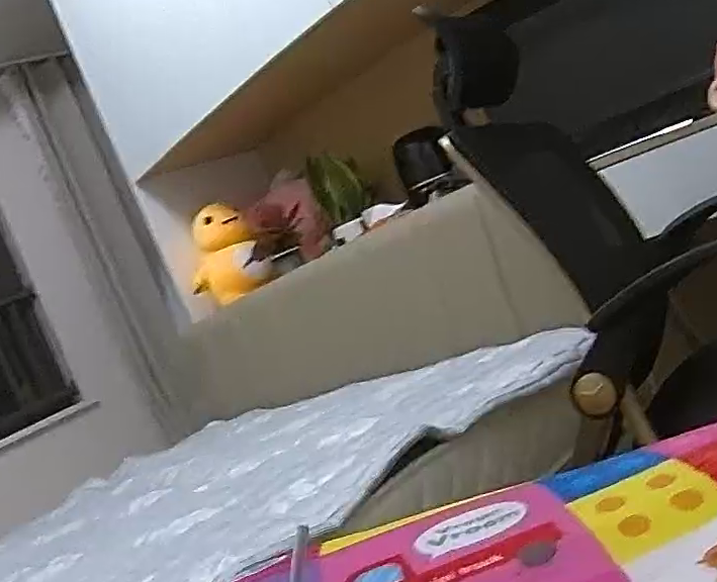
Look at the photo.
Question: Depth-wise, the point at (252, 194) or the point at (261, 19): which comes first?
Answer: the point at (261, 19)

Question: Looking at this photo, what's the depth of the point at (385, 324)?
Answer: 1.75 m

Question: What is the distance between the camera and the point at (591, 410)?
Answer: 0.83 m

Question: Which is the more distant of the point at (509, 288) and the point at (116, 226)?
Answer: the point at (116, 226)

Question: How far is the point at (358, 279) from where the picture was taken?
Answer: 1.78 m

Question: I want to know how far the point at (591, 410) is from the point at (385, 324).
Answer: 0.94 m

